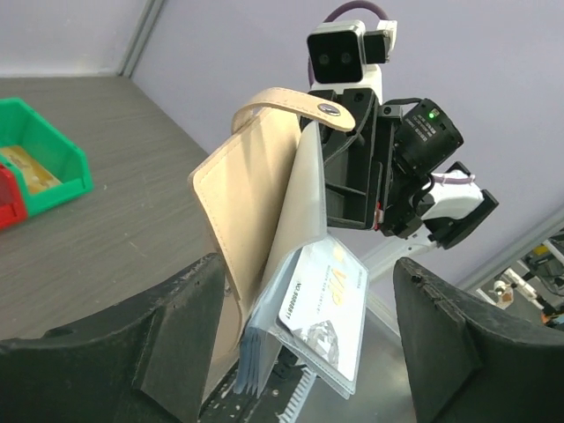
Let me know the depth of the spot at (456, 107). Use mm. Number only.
762
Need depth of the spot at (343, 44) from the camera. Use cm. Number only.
28.3
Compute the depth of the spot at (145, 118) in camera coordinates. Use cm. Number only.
97.2
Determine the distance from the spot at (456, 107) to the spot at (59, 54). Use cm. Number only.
86.7
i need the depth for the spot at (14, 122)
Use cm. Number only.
65.5
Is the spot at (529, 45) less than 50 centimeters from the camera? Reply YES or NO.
NO
